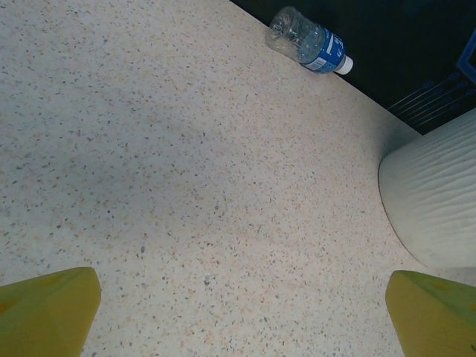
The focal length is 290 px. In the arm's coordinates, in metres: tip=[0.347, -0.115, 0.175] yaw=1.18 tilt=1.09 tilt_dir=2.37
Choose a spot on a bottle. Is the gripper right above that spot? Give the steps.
Bottle: at (293, 35)
Where the gripper would land: (115, 310)
Offset right in the image: about 0.166 m
Offset up in the image: about 0.381 m
Image right, in the arm's axes = (cos(yaw), sin(yaw)) = (cos(1.18), sin(1.18)) = (0.381, 0.925)
Image up, in the arm's axes = (-sin(yaw), cos(yaw)) = (-0.925, 0.381)
Move = offset right * image right + offset up * image up = 0.166 * (0.381, 0.925) + 0.381 * (-0.925, 0.381) = (-0.289, 0.299) m
New position = tip + move = (0.347, -0.115) + (-0.289, 0.299) = (0.058, 0.184) m
Distance to move = sqrt((-0.289)^2 + 0.299^2) = 0.416 m
Lined up (within 0.02 m)? 0.416 >= 0.02, so no
